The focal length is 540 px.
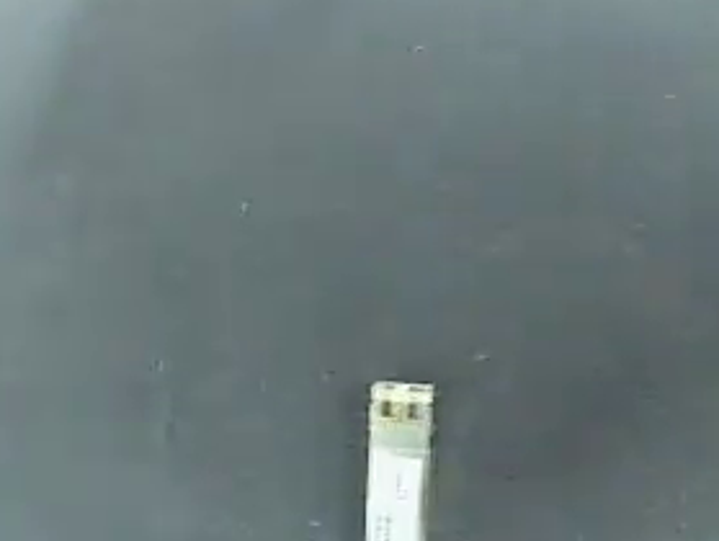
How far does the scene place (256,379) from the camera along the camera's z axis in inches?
5.61

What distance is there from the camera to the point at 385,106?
15.3 centimetres

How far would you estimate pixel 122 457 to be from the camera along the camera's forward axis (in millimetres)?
150

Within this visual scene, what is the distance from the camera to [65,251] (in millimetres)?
178

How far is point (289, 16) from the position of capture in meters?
0.17

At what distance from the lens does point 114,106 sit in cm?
18.9

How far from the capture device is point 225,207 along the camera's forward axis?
160 mm

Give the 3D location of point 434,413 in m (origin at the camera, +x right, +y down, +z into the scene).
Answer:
(0.018, 0.034, 0.127)

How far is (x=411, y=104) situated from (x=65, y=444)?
5.96 inches

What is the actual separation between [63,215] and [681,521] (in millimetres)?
222

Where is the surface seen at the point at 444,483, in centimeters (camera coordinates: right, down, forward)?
(1.9, 5.1, 12.2)

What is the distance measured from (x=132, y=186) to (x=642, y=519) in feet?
0.60

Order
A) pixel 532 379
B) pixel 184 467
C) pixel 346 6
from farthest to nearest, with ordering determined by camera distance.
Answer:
pixel 346 6
pixel 184 467
pixel 532 379

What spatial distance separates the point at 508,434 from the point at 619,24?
126 millimetres

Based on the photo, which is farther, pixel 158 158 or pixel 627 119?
pixel 158 158

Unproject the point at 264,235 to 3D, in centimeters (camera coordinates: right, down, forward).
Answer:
(-2.7, -1.0, 15.3)

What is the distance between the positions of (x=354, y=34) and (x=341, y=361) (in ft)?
0.34

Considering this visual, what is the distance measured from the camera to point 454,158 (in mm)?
143

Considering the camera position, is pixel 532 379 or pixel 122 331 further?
pixel 122 331

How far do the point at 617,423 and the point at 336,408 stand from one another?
0.07 metres

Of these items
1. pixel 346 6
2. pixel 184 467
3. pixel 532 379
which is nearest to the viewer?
pixel 532 379

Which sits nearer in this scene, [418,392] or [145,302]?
[418,392]

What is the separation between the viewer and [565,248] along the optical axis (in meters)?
0.13
